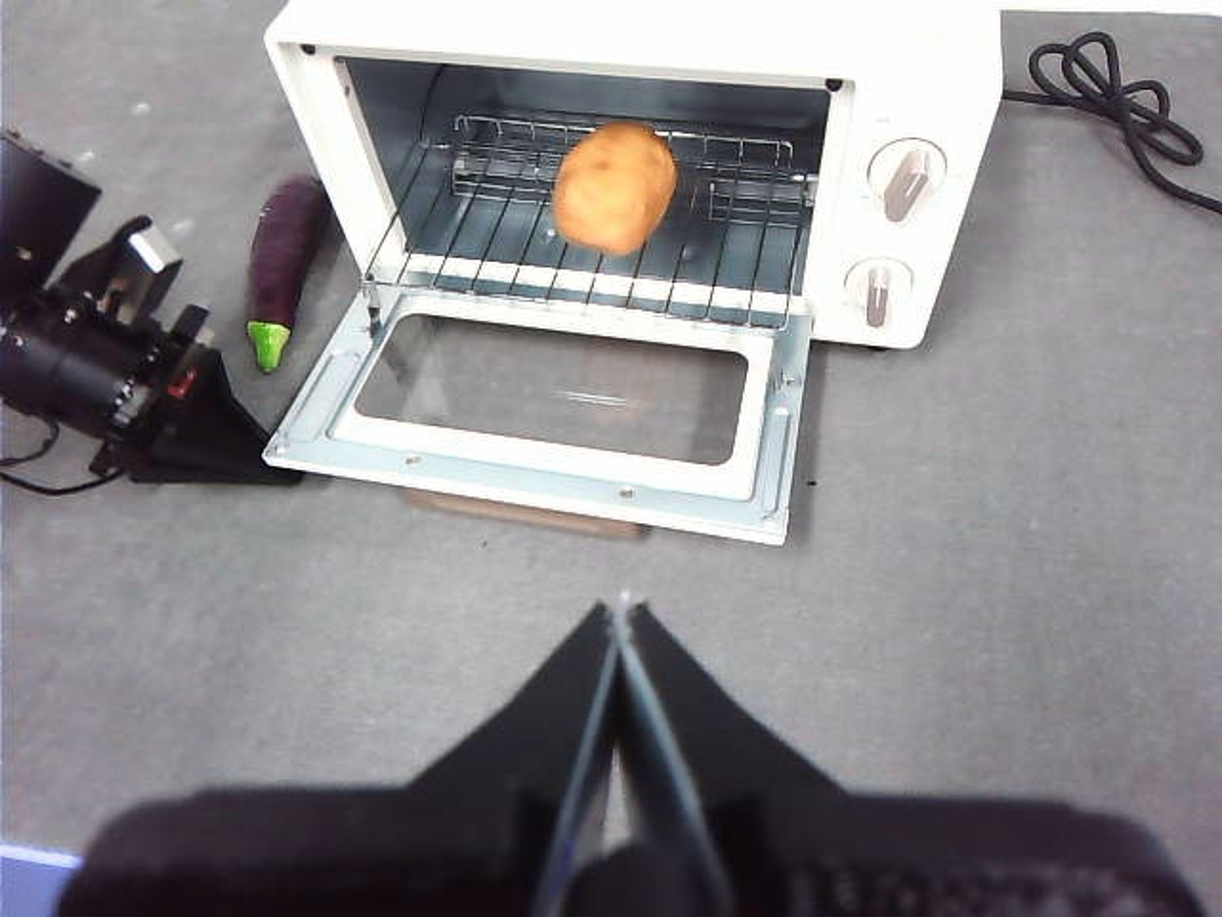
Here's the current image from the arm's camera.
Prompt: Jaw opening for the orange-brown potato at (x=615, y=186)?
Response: It's about 2.6 inches across.

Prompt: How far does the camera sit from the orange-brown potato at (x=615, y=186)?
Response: The depth is 18.3 inches.

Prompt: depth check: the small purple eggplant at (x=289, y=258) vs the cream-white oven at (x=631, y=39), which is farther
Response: The small purple eggplant is further.

